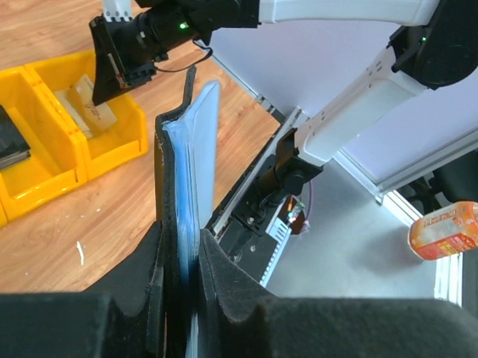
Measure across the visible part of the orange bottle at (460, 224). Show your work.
Real size ≈ 10.3 cm
Opposite edges: (454, 203), (469, 250)
Apparent size = √((469 − 454)² + (250 − 203)²) = 49 px
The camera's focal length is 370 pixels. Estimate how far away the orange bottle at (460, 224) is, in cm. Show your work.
Depth = focal length × real size / apparent size = 370 × 10.3 / 49 = 77.8 cm
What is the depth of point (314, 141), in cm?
55.8
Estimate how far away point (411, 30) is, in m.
0.417
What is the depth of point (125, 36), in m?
0.473
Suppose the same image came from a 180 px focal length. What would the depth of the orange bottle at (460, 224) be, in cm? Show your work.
Depth = focal length × real size / apparent size = 180 × 10.3 / 49 = 37.8 cm
